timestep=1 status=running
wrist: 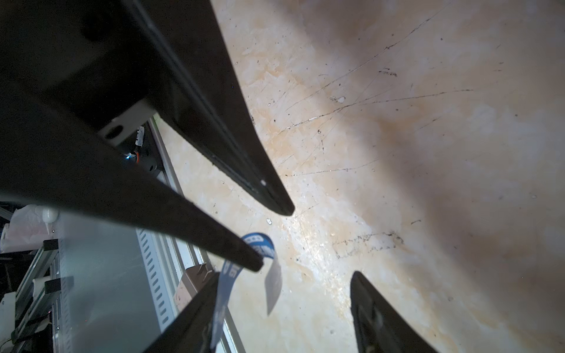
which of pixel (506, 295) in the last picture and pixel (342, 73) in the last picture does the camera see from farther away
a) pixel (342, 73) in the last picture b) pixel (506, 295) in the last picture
a)
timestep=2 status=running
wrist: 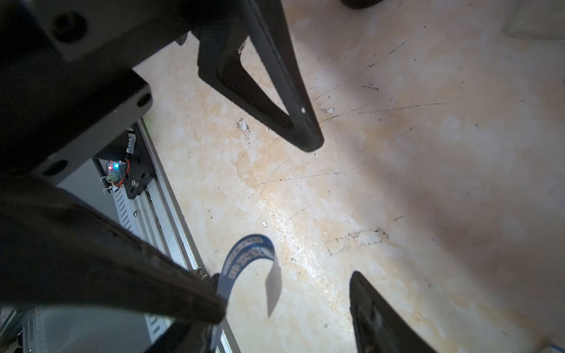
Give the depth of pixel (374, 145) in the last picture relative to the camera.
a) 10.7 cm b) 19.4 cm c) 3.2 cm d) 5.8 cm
b)
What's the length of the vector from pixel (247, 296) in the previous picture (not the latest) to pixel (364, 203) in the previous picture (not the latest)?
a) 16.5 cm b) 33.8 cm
a)
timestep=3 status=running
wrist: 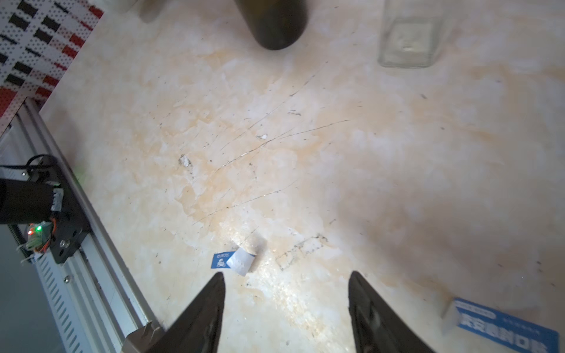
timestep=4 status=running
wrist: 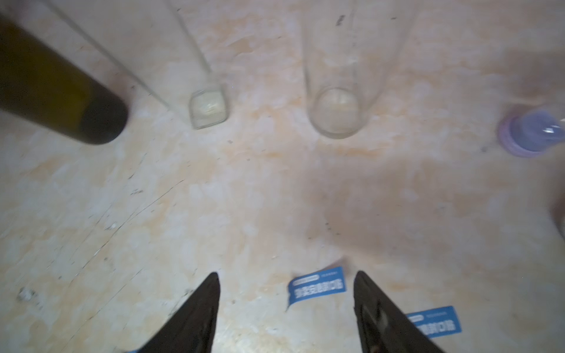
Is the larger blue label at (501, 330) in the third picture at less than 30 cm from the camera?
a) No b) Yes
b)
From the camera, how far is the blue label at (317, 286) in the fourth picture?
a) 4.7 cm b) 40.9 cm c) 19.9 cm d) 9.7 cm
c)
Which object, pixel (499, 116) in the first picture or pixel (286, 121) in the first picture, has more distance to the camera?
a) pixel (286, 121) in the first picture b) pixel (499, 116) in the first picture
a)
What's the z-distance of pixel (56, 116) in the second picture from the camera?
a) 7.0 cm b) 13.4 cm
a)
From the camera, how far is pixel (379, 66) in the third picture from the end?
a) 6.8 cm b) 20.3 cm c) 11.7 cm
b)
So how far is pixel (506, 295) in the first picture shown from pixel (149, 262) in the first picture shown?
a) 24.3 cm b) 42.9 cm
b)
